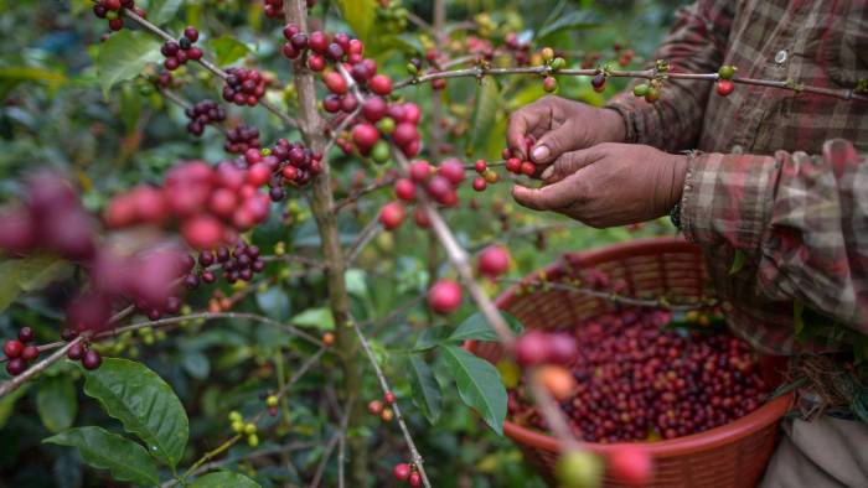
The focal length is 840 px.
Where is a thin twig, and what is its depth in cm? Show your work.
Pixel: (205, 63)
Endpoints: (122, 9), (296, 125)
Size in the image = sqrt((296 - 122)^2 + (125 - 9)^2) = 209 px
Physical size ≈ 23.8 cm
Distance = focal length * physical size / size in the image = 840 * 23.8 / 209 = 95.7 cm
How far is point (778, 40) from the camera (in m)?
0.904
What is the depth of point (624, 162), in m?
0.847
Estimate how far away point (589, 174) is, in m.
0.846
